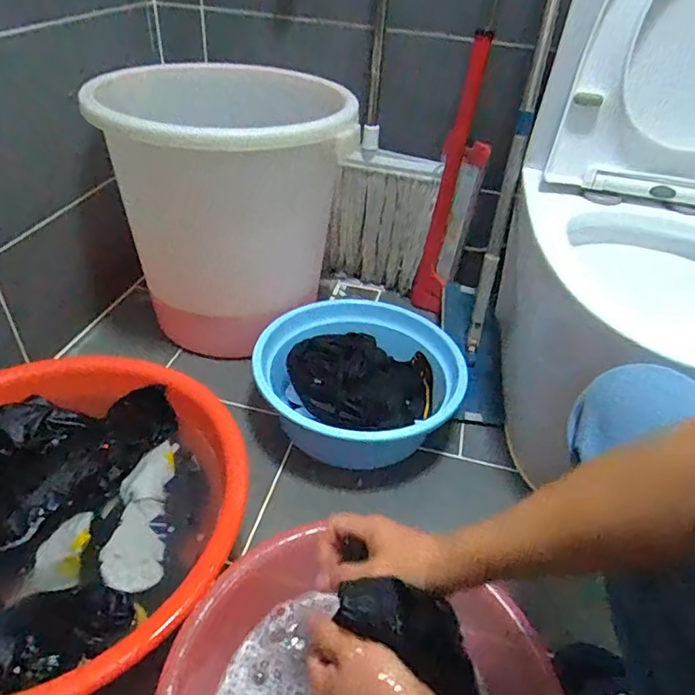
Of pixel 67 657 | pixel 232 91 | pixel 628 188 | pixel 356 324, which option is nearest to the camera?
pixel 67 657

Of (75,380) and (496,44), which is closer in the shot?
(75,380)

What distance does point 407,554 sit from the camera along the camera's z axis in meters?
0.471

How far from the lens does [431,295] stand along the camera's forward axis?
55.00 inches

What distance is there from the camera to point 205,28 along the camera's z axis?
126.1cm

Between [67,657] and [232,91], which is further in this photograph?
[232,91]

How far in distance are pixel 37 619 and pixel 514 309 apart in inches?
34.94

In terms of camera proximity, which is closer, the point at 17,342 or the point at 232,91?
the point at 17,342

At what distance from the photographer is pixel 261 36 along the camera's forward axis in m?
1.237

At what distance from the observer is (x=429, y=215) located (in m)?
1.285

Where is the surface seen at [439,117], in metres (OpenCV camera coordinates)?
(0.214, -0.535, 1.237)

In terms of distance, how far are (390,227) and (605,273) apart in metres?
0.562

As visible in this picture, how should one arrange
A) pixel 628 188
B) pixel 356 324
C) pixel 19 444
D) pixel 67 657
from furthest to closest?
pixel 356 324 > pixel 628 188 > pixel 19 444 > pixel 67 657

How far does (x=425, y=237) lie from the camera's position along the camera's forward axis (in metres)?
1.324

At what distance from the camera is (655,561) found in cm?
40.3

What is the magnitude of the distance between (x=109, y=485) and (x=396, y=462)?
47.6 centimetres

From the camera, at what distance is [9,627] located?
0.572m

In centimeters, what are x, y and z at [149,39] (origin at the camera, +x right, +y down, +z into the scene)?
(-47.8, -74.3, 127.4)

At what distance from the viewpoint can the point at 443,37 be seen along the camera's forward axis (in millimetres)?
1115

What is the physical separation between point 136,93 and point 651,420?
42.34 inches

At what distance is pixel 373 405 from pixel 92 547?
49.3 cm

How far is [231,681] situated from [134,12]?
1363 millimetres

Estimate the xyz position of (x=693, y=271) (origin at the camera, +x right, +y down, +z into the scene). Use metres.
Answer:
(0.589, -0.130, 0.909)
